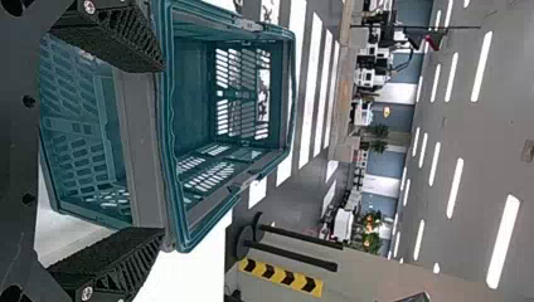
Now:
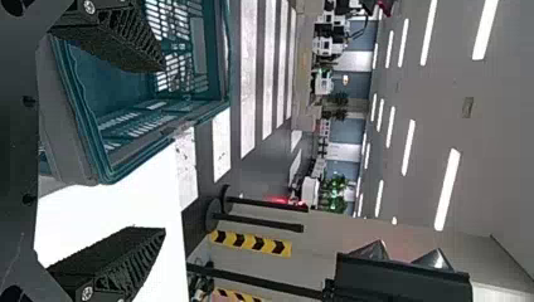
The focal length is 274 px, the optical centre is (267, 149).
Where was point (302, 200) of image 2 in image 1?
[334, 233]
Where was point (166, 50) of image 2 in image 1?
[230, 98]
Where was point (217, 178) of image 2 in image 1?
[251, 204]
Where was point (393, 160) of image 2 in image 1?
[437, 200]
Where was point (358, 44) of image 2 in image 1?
[401, 76]
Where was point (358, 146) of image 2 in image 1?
[396, 181]
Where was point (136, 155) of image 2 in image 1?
[208, 217]
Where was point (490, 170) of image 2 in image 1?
out of view
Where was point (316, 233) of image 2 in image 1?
[351, 274]
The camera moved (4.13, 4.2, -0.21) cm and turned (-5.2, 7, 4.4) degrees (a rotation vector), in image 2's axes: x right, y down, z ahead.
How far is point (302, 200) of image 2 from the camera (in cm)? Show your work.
Same point in image 1: (334, 233)
Lens distortion: small
With the camera's turn undone = (334, 233) rotated by (5.2, -7, -4.4) degrees = (303, 201)
Disparity in x = 303 − 302 = 1 px, too small to triangulate
Depth ≈ 879.3 cm
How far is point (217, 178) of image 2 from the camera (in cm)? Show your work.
Same point in image 1: (251, 204)
Lens distortion: small
With the camera's turn undone = (251, 204) rotated by (5.2, -7, -4.4) degrees = (221, 181)
Disparity in x = 221 − 217 = 4 px, too small to triangulate
Depth ≈ 270.0 cm
